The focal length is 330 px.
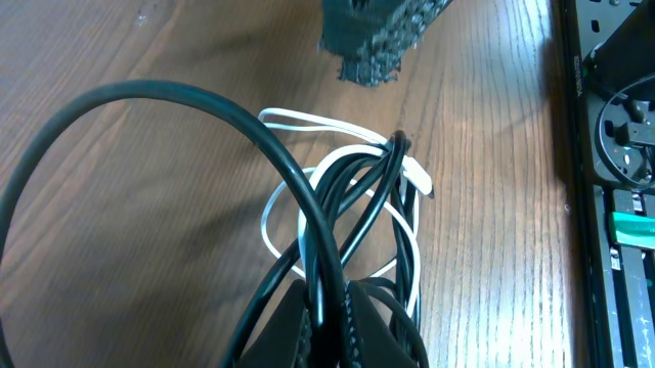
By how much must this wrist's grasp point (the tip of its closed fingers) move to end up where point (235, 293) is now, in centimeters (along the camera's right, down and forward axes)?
(-6.5, 4.3, 13.8)

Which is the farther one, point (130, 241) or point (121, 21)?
point (121, 21)

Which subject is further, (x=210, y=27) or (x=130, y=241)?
(x=210, y=27)

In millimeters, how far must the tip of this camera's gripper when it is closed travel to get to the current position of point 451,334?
161

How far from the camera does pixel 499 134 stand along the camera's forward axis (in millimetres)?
283

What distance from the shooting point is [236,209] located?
26.1 cm

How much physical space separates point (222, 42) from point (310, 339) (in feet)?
1.104

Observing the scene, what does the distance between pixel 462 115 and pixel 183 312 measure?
0.272 meters

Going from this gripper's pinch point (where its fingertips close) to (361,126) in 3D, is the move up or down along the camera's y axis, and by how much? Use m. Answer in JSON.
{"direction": "up", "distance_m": 0.085}

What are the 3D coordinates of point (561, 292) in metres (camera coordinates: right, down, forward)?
(0.159, 0.075, 0.227)

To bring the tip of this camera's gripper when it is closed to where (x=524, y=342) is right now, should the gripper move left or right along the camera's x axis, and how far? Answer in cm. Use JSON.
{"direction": "right", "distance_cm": 12.8}

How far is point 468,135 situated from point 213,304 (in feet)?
0.793

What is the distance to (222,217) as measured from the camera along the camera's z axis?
258 mm

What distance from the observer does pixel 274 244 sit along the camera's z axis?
0.813ft

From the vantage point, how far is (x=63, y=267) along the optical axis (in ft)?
0.801

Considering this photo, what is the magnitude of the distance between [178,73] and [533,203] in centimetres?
33.7

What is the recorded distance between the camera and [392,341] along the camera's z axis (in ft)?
0.207

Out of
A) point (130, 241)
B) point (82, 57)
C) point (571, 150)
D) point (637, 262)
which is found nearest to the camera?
point (637, 262)

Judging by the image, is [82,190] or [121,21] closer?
[82,190]

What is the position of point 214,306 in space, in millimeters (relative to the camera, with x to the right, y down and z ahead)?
(-80, 85, 230)

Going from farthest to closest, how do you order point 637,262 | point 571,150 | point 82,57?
point 82,57 → point 571,150 → point 637,262

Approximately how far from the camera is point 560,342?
214 mm

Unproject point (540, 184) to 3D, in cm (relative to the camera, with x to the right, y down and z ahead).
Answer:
(16.7, 0.0, 26.2)

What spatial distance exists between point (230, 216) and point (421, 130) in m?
0.174

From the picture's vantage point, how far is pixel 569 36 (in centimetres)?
31.0

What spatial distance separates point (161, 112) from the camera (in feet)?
0.994

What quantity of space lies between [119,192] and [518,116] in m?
0.346
